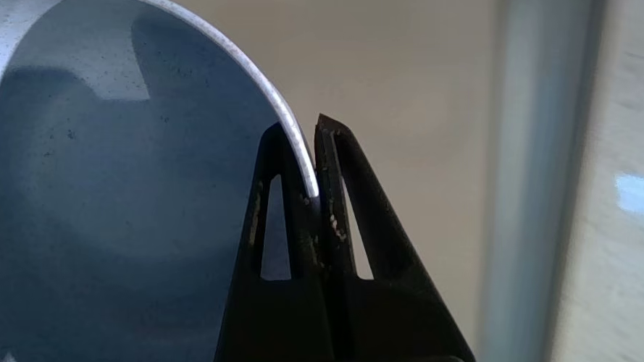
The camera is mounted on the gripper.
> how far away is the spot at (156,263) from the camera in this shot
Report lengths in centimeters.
17.4
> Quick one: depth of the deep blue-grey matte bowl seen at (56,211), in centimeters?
16.5
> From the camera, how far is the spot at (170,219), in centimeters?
17.2
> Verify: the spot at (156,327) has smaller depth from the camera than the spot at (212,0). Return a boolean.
True
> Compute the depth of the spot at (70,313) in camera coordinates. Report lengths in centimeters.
16.4
